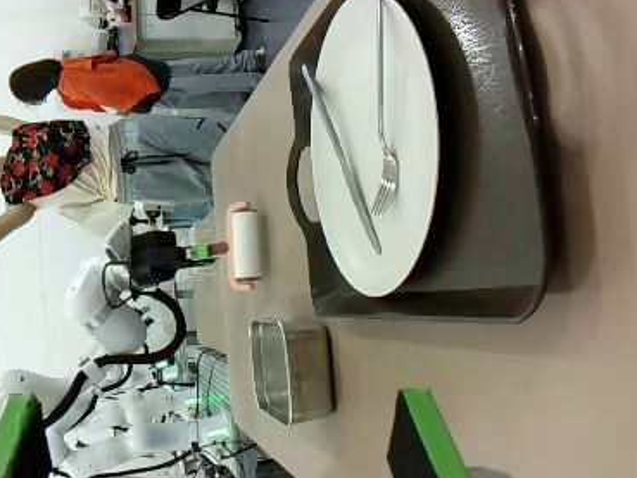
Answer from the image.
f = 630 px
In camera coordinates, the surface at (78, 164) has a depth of 1.917 m.
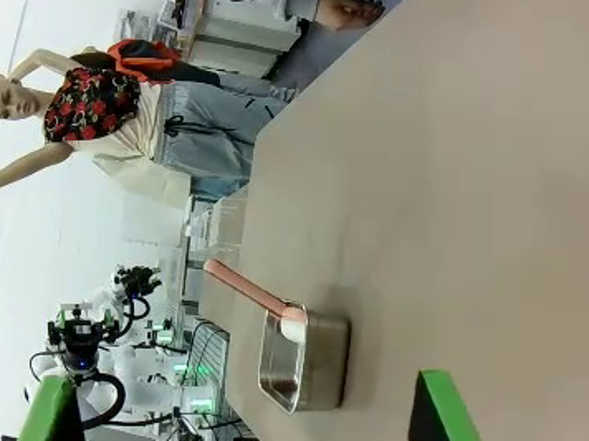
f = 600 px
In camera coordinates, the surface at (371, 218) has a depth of 0.669 m.
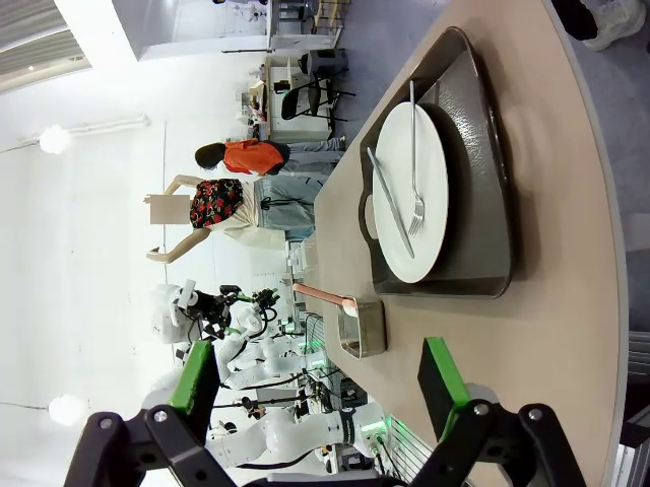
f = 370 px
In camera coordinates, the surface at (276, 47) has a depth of 3.662 m.
